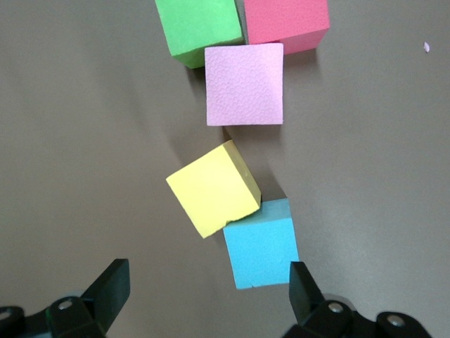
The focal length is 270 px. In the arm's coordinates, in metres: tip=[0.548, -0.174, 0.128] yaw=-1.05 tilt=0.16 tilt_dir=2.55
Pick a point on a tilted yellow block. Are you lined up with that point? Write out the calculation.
Tilted yellow block: pixel (213, 189)
Going straight down, the gripper lands at: (227, 231)
Gap right in the picture ≈ -0.011 m
Gap up in the picture ≈ 0.036 m
Picture right, in the arm's axes = (cos(yaw), sin(yaw)) = (cos(-1.05), sin(-1.05)) = (0.498, -0.867)
Picture up, in the arm's axes = (-sin(yaw), cos(yaw)) = (0.867, 0.498)
Move = gap right × picture right + gap up × picture up = -0.011 × (0.498, -0.867) + 0.036 × (0.867, 0.498) = (0.026, 0.027) m
New position = tip + move = (0.548, -0.174) + (0.026, 0.027) = (0.574, -0.147) m
Length of the move = √(0.026² + 0.027²) = 0.037 m
Lined up (within 0.02 m)? 0.037 ≥ 0.02, so no
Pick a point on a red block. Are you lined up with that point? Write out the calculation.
Red block: pixel (286, 25)
Going straight down, the gripper lands at: (227, 231)
Gap right in the picture ≈ 0.047 m
Gap up in the picture ≈ 0.162 m
Picture right, in the arm's axes = (cos(yaw), sin(yaw)) = (cos(-1.05), sin(-1.05)) = (0.498, -0.867)
Picture up, in the arm's axes = (-sin(yaw), cos(yaw)) = (0.867, 0.498)
Move = gap right × picture right + gap up × picture up = 0.047 × (0.498, -0.867) + 0.162 × (0.867, 0.498) = (0.164, 0.040) m
New position = tip + move = (0.548, -0.174) + (0.164, 0.040) = (0.712, -0.134) m
Length of the move = √(0.164² + 0.040²) = 0.169 m
Lined up (within 0.02 m)? 0.169 ≥ 0.02, so no
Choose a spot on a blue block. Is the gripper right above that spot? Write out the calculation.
Blue block: pixel (260, 243)
Going straight down, the gripper lands at: (227, 231)
Gap right in the picture ≈ 0.028 m
Gap up in the picture ≈ -0.009 m
Picture right, in the arm's axes = (cos(yaw), sin(yaw)) = (cos(-1.05), sin(-1.05)) = (0.498, -0.867)
Picture up, in the arm's axes = (-sin(yaw), cos(yaw)) = (0.867, 0.498)
Move = gap right × picture right + gap up × picture up = 0.028 × (0.498, -0.867) + (-0.009) × (0.867, 0.498) = (0.006, -0.029) m
New position = tip + move = (0.548, -0.174) + (0.006, -0.029) = (0.554, -0.203) m
Length of the move = √(0.006² + (-0.029)²) = 0.030 m
Lined up (within 0.02 m)? 0.030 ≥ 0.02, so no
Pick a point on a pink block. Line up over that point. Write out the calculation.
Pink block: pixel (245, 84)
Going straight down, the gripper lands at: (227, 231)
Gap right in the picture ≈ 0.017 m
Gap up in the picture ≈ 0.120 m
Picture right, in the arm's axes = (cos(yaw), sin(yaw)) = (cos(-1.05), sin(-1.05)) = (0.498, -0.867)
Picture up, in the arm's axes = (-sin(yaw), cos(yaw)) = (0.867, 0.498)
Move = gap right × picture right + gap up × picture up = 0.017 × (0.498, -0.867) + 0.120 × (0.867, 0.498) = (0.113, 0.045) m
New position = tip + move = (0.548, -0.174) + (0.113, 0.045) = (0.661, -0.129) m
Length of the move = √(0.113² + 0.045²) = 0.122 m
Already lined up (within 0.02 m)? 0.122 ≥ 0.02, so no
